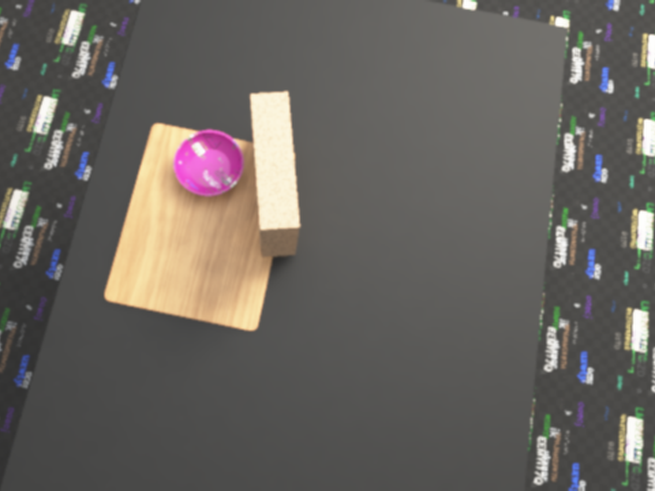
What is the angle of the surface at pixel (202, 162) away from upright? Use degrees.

90

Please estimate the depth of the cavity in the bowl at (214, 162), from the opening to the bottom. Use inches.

1

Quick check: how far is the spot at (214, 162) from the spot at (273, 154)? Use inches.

7

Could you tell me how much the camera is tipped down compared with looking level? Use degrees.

74

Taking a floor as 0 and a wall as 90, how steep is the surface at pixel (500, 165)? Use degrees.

0

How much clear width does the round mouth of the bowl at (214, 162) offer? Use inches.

4

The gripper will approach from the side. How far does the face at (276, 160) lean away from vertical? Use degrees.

90

